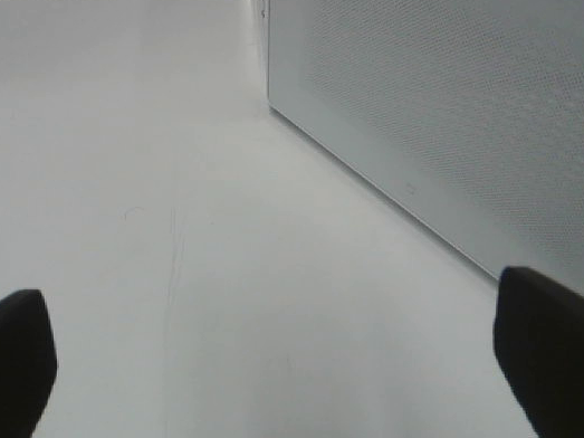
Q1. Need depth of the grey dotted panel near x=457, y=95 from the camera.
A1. 36.1 centimeters or so.

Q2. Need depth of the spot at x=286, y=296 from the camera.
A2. 42.5 centimeters or so.

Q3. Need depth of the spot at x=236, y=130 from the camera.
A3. 53.8 centimeters or so.

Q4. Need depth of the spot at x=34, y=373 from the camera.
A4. 11.3 centimeters or so.

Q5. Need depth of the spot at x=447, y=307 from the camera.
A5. 42.6 centimeters or so.

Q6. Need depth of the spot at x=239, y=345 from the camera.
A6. 39.9 centimeters or so.

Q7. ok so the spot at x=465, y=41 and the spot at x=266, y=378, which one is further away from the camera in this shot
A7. The spot at x=266, y=378 sits farther back.

